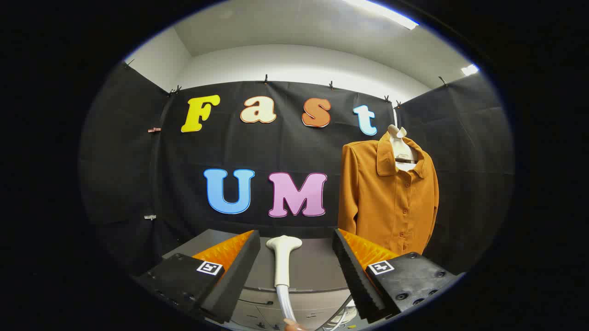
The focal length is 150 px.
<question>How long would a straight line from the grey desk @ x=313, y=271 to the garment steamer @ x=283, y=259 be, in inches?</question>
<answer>Approximately 3.5 in.</answer>
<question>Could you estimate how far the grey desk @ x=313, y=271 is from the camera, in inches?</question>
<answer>It's 12.5 in away.</answer>
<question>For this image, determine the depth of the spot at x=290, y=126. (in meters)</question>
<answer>I'd estimate 0.936 m.</answer>
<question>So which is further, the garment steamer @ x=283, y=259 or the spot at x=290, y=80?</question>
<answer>The farther one is the spot at x=290, y=80.</answer>
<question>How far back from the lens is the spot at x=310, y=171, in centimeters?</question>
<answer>About 93.9 cm.</answer>
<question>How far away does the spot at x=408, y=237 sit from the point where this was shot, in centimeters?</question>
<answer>Estimated at 36.9 cm.</answer>
